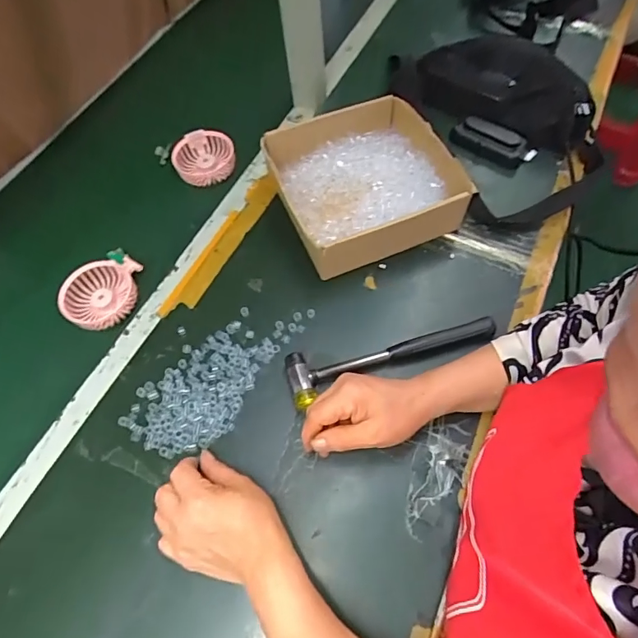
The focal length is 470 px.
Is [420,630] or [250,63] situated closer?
[420,630]

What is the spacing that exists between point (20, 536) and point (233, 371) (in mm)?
256

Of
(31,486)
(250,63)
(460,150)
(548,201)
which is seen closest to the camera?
(31,486)

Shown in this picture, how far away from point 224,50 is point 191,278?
61.2cm

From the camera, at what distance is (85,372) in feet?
2.810

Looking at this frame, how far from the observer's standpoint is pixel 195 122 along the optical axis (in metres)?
1.168

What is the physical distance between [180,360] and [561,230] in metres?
0.499

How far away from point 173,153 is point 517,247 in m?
0.500

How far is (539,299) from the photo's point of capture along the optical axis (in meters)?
0.546

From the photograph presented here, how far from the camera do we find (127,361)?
1.792ft

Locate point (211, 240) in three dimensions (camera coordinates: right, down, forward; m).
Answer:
(-0.141, -0.103, 0.611)

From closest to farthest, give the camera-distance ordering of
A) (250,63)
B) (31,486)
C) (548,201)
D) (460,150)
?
(31,486) → (548,201) → (460,150) → (250,63)

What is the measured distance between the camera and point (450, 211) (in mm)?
556

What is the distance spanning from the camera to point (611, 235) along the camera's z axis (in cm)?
132.7

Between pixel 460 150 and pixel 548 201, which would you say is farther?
pixel 460 150

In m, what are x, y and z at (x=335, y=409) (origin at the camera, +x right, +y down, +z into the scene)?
(0.016, 0.085, 0.434)

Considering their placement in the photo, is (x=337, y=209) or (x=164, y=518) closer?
(x=164, y=518)

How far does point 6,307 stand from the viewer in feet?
2.610

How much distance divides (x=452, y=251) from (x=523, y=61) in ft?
1.111

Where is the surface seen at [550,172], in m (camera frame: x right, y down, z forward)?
(0.326, -0.207, 0.656)

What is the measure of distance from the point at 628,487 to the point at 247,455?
415mm

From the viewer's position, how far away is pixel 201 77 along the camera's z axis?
1.013 meters

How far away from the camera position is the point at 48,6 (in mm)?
646
